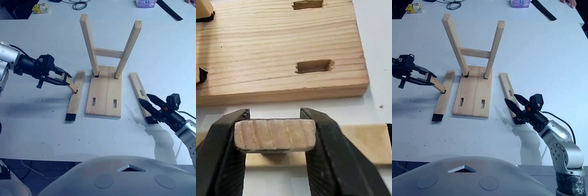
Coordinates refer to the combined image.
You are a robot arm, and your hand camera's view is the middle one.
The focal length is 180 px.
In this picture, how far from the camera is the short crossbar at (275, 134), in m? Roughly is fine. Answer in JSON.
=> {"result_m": 0.07}
